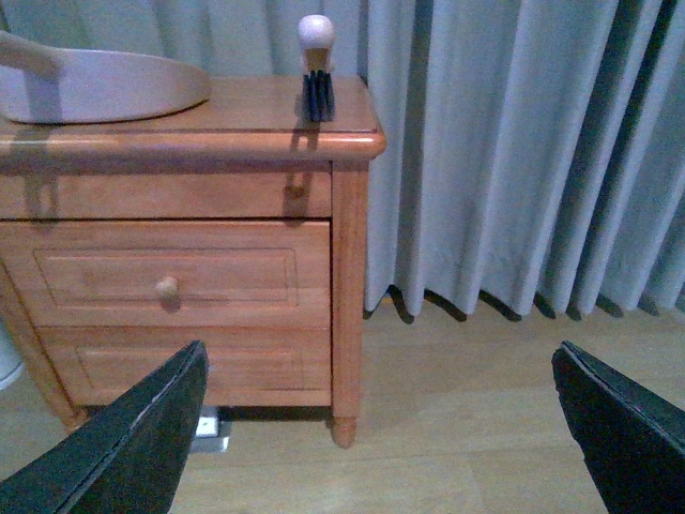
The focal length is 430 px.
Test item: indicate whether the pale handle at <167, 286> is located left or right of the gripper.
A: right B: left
B: left
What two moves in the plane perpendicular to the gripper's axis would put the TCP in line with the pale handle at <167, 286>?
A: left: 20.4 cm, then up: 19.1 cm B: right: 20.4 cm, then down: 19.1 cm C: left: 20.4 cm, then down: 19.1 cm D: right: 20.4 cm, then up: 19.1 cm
C: left: 20.4 cm, then down: 19.1 cm
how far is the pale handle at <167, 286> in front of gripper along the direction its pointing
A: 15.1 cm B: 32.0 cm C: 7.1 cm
B: 32.0 cm
